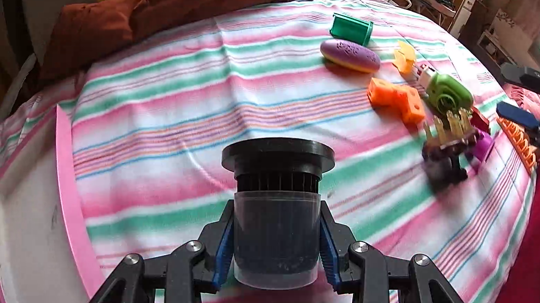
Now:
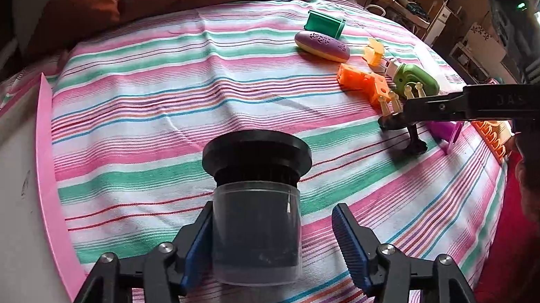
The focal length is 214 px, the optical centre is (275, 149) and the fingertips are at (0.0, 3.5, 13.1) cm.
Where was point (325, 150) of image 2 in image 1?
[353, 184]
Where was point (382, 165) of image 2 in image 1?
[411, 197]
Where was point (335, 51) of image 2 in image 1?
[364, 62]
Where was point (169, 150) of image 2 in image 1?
[192, 191]
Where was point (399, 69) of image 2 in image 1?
[432, 79]
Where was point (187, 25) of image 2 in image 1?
[205, 38]
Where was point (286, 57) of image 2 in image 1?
[312, 71]
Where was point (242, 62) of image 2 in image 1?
[264, 81]
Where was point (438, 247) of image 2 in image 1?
[456, 280]
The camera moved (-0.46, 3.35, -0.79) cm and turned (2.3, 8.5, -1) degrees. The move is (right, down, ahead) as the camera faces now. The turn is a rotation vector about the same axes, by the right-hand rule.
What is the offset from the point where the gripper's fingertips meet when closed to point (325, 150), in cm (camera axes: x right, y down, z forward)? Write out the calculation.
Same point in image 1: (353, 184)
Lens distortion: small
Without the rotation = (353, 184) rotated by (-2.3, -8.5, 1) degrees = (318, 192)
Disparity in y = 192 - 150 = 42 px
Pixels from centre = 192 - 149 = 43 px
Depth = (focal length · move down - pixels from centre · move ahead) / disparity = (214 · 3.35 - 43 · (-0.79)) / 42 = (716.9 - (-33.97)) / 42 = 750.87 / 42 = 17.9 cm
Right of the camera = (x - centre x) · depth / focal length = (325 - 275) · 17.9 / 214 = 4.2 cm
Down from the camera = (y - centre y) · depth / focal length = (150 - 149) · 17.9 / 214 = 0.1 cm
Offset = (right, down, depth) - fingertips = (4.2, 0.1, 17.9) - (0.0, 3.5, 13.1) = (4.2, -3.4, 4.8) cm
If I closed now, would that point be between the fingertips? no
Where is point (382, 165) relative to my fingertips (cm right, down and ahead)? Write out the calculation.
Same point in image 1: (411, 197)
Lens distortion: too large to triangulate
Depth ≈ 17.4 cm
Right of the camera ≈ 9.5 cm
Down from the camera ≈ 1.4 cm
Offset = (right, down, depth) - fingertips = (9.5, 1.4, 17.4) - (0.0, 3.5, 13.1) = (9.5, -2.1, 4.3) cm
If I closed now, would that point be between the fingertips? no
